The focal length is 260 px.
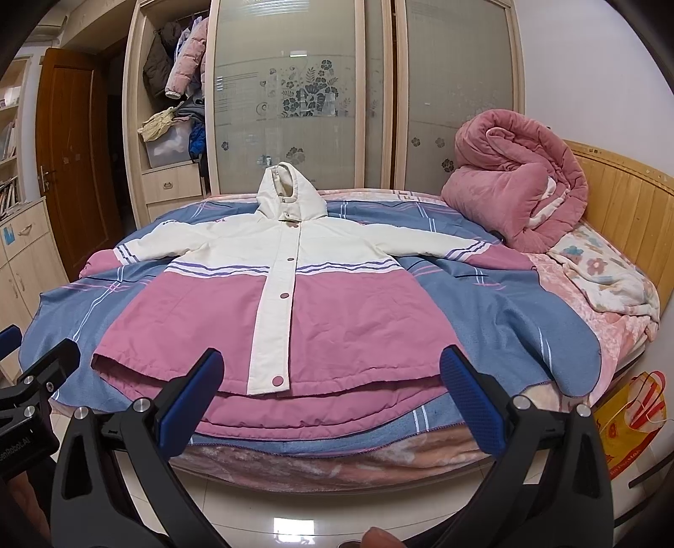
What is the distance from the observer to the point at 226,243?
62.3 cm

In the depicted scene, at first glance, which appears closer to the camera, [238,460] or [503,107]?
[238,460]

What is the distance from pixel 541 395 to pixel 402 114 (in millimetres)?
1348

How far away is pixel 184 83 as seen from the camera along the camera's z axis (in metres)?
0.963

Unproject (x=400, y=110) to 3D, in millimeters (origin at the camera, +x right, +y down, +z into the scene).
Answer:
(350, -856, 1131)

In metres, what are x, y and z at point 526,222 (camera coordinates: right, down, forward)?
(0.673, -0.177, 0.706)

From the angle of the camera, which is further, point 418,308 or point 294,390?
point 418,308

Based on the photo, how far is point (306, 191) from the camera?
0.810 m

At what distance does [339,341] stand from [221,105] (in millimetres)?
1340

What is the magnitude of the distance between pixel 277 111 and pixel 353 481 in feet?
4.688

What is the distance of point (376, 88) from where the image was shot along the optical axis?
1087 millimetres

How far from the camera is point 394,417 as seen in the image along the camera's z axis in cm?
28.7

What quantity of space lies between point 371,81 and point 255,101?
1.999ft

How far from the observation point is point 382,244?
62.2cm

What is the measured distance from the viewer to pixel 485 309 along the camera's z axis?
1.368ft

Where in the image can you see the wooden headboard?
(624, 211)

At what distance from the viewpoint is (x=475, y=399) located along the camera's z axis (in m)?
0.076
